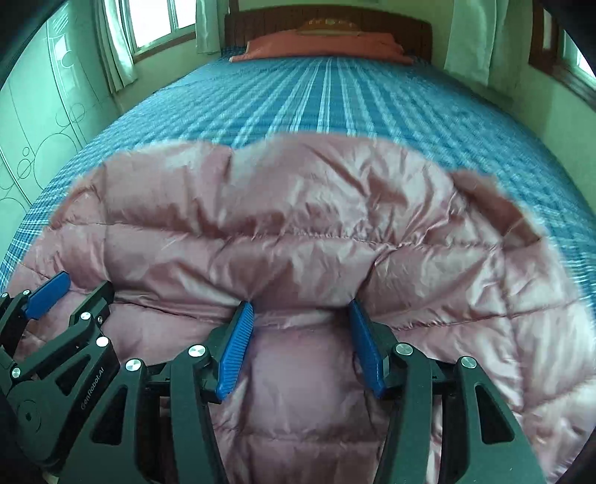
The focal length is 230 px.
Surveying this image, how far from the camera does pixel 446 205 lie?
5.53 inches

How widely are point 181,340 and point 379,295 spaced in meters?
0.110

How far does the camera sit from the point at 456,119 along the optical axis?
1.085 ft

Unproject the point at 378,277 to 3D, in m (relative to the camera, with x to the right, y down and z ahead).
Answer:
(0.042, 0.014, 0.117)

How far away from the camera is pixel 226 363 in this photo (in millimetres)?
73

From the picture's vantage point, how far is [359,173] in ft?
0.443

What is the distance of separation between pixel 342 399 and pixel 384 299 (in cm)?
5.6

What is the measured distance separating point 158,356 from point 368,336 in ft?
0.354

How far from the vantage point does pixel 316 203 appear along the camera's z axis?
126 mm

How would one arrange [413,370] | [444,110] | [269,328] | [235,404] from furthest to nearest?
[444,110], [269,328], [235,404], [413,370]

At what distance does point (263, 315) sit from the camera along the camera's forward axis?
12.1cm

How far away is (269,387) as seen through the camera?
93mm

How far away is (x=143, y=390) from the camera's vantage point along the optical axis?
0.168ft

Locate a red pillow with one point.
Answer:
(320, 47)

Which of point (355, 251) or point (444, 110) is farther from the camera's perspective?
point (444, 110)

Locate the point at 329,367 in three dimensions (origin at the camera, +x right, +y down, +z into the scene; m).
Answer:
(0.015, 0.057, 0.100)

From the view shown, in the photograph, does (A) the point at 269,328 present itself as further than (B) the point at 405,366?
Yes
